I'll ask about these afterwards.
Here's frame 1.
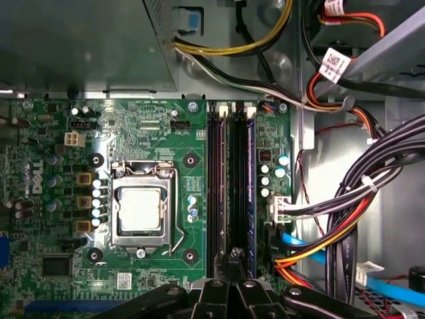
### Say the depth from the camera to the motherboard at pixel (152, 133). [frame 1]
21.2 cm.

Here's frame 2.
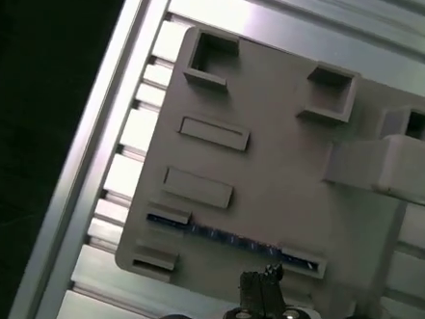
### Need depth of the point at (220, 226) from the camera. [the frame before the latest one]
20.4 cm.

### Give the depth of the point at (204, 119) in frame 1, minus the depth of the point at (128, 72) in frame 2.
-10.9 cm.

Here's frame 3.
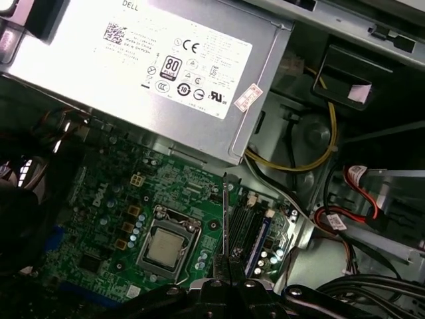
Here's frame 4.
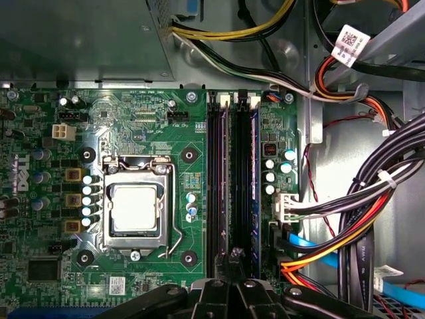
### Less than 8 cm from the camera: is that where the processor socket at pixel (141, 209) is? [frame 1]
Nope.

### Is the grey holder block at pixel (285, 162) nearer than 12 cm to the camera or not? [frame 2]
Nope.

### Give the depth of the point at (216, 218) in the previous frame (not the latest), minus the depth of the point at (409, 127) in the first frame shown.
12.5 cm.

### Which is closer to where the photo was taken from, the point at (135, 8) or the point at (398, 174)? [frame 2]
The point at (398, 174).

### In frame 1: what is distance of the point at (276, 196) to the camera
18.9 cm.

